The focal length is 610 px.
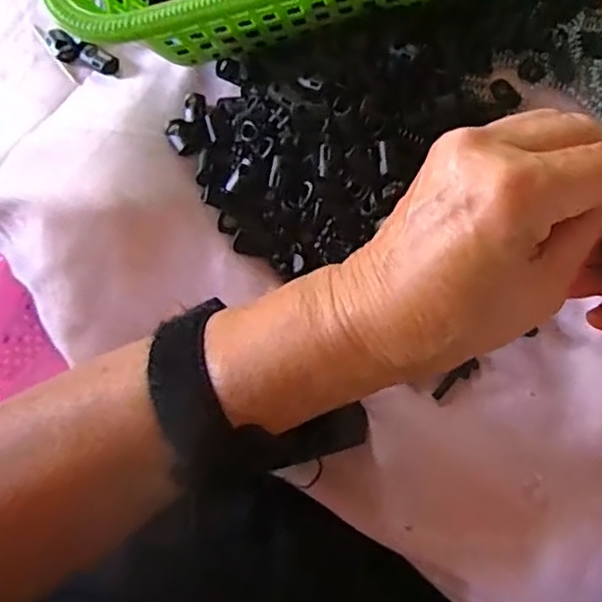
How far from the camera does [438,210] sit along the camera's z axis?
20.5cm

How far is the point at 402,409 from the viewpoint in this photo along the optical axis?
11.94 inches

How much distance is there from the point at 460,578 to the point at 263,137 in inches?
9.03

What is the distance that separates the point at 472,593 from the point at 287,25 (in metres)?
0.291

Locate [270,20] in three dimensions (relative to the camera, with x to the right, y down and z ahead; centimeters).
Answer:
(-1.6, -15.0, 31.7)

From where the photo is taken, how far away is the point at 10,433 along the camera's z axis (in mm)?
247

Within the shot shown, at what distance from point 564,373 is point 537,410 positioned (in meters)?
0.023

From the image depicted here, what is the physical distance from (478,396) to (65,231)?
0.745ft

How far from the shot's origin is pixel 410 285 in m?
0.212

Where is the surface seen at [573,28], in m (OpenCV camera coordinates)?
(0.153, -0.153, 0.304)

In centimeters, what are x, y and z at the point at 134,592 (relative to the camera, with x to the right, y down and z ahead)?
(-7.5, 13.8, 34.9)

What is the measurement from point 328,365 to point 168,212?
0.511ft

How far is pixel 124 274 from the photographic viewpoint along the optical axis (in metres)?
0.341

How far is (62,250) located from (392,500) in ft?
0.684

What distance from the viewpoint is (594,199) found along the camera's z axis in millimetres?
195

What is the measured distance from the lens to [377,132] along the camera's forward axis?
0.993 feet

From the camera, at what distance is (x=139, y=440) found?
0.241 m

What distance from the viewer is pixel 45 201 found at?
0.349 m
